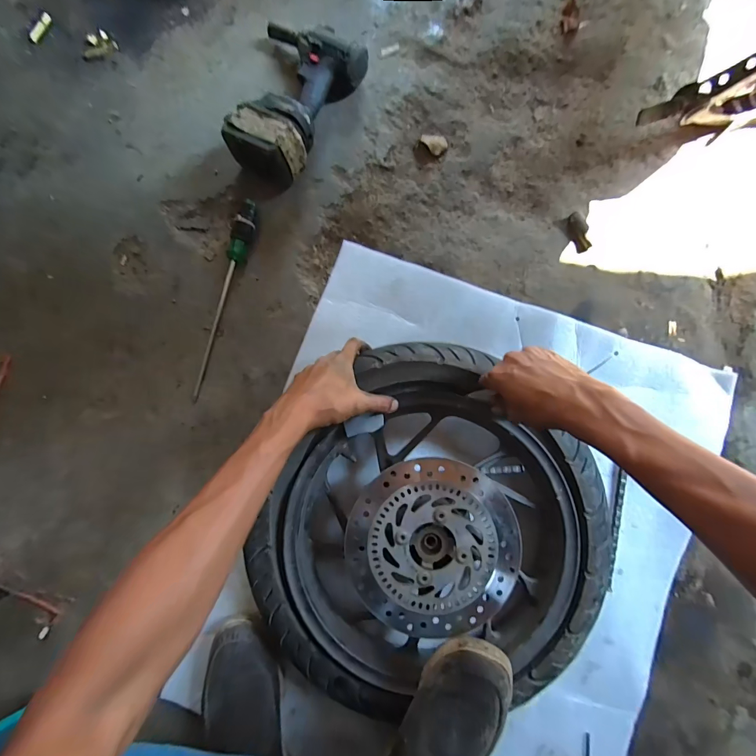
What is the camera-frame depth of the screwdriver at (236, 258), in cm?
59.8
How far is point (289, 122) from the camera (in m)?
0.568
